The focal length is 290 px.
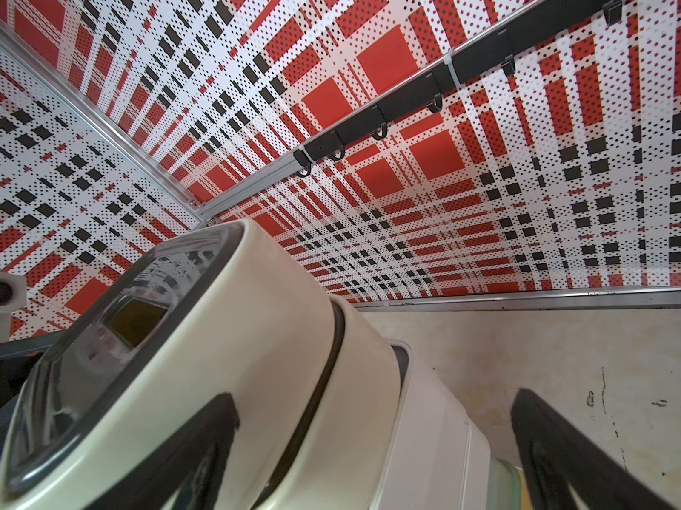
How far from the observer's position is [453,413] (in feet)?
0.764

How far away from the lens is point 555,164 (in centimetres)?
37.9

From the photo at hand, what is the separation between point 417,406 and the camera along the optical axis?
192 mm

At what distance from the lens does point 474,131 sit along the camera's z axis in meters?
0.390

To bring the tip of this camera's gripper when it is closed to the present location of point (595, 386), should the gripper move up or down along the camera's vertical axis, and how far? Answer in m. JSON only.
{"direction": "down", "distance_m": 0.139}

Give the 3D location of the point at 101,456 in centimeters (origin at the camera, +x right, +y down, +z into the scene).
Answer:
(-6.3, 5.0, 8.3)

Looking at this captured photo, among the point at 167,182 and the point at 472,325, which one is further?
the point at 167,182

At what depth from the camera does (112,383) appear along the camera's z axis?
9.2 cm

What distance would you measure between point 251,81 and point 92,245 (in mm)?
496

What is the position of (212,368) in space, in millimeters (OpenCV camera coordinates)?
(-42, 35, 101)

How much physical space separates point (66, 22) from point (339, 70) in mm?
507

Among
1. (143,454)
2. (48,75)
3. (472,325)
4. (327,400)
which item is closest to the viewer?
(143,454)

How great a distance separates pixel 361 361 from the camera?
15.7cm

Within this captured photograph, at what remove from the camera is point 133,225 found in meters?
0.719

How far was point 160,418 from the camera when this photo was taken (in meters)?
0.091

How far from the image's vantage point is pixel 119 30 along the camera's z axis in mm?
500

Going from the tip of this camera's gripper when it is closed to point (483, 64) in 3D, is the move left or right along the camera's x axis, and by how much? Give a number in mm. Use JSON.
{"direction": "right", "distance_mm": 145}

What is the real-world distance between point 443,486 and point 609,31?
16.61 inches

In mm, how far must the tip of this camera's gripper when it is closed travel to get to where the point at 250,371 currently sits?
46

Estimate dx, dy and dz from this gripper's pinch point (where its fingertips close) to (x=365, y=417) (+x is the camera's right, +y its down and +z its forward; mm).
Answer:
(4, 31, 57)

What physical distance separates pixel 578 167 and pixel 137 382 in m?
0.506

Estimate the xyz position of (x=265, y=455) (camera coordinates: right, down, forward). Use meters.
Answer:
(-0.028, 0.073, 0.116)

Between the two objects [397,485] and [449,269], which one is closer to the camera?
[397,485]

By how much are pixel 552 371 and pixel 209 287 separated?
1.831 feet

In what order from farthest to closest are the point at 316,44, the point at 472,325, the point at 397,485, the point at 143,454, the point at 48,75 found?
the point at 48,75 > the point at 472,325 > the point at 316,44 > the point at 397,485 > the point at 143,454

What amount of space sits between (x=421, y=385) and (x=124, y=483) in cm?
17.3

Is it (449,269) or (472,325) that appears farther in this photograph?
(449,269)
